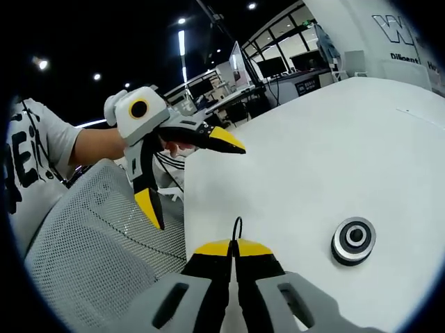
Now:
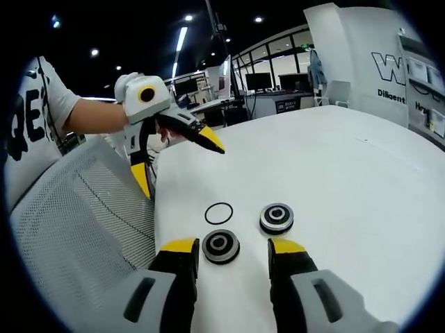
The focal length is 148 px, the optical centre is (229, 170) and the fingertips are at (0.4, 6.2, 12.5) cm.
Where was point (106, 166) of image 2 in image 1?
[119, 192]
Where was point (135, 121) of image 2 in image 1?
[134, 142]
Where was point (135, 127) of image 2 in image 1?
[135, 148]
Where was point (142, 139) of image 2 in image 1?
[144, 161]
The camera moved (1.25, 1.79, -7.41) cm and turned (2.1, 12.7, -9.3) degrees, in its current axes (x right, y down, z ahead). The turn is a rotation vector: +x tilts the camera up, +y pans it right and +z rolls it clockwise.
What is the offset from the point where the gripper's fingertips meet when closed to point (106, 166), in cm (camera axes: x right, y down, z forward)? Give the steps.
Match in image 1: (119, 192)
Lens distortion: too large to triangulate
Depth by eye: about 21.4 cm
Right of the camera: about -24.0 cm
Down from the camera: about -0.7 cm
From the fingertips = (right, down, depth) - fingertips = (-24.0, -0.7, 21.4) - (0.4, 6.2, 12.5) = (-24.4, -6.9, 8.9) cm
Would the fingertips close on that exact spot? no
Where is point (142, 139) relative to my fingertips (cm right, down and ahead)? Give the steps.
Match in image 1: (144, 161)
Lens distortion: too large to triangulate
Depth by eye: about 19.2 cm
Right of the camera: about -13.1 cm
Down from the camera: about -4.6 cm
From the fingertips = (right, down, depth) - fingertips = (-13.1, -4.6, 19.2) - (0.4, 6.2, 12.5) = (-13.5, -10.8, 6.7) cm
Would the fingertips close on that exact spot? no
